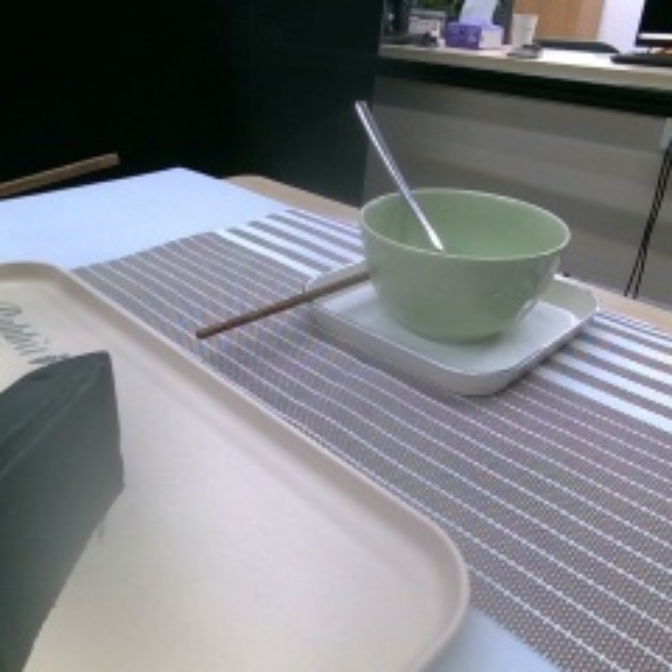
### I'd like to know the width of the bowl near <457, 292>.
Maybe 102 millimeters.

